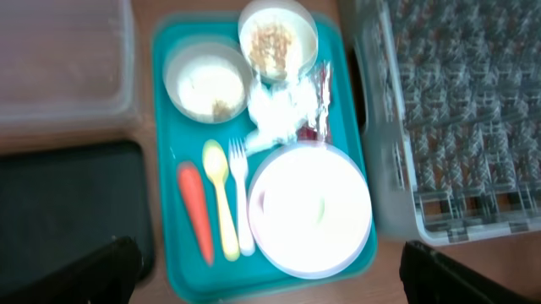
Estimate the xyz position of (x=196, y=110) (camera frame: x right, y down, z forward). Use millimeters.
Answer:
(-109, -62, 400)

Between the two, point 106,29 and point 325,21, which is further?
point 325,21

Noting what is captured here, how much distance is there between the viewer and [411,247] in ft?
0.29

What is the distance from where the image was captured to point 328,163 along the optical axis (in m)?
0.42

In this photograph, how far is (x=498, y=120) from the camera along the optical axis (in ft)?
1.63

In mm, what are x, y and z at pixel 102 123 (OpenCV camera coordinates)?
(-238, -41, 385)

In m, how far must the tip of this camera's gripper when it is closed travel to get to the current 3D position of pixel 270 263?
0.33

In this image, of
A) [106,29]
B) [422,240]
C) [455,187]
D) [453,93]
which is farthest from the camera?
[453,93]

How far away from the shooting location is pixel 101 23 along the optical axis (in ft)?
1.35

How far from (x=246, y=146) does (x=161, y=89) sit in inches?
5.94

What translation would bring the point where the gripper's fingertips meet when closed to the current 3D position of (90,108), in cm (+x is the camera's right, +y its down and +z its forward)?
(-20.1, -8.3, 20.8)

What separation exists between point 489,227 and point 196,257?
0.41 m

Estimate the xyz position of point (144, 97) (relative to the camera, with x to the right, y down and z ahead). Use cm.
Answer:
(-18.9, -8.3, 40.9)

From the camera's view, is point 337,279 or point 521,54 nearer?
point 337,279

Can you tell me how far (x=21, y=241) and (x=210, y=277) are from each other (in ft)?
0.80

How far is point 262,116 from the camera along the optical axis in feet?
1.29

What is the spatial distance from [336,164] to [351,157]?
0.04 metres

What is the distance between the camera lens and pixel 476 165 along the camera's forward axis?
474mm

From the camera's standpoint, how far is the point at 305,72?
42.2 centimetres

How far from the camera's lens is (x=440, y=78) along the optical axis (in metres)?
0.49

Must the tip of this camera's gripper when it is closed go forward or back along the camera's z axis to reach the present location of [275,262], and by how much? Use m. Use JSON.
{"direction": "forward", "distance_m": 0.286}

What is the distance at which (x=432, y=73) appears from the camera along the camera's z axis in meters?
0.49

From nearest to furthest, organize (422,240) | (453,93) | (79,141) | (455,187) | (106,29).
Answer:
(422,240), (79,141), (106,29), (455,187), (453,93)

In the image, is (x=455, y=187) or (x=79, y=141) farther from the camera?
(x=455, y=187)

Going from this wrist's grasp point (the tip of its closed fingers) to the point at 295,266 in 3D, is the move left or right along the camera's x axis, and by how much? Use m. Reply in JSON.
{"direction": "right", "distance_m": 0.035}

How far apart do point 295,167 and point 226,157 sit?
104 millimetres

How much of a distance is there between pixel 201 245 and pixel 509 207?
1.720 ft
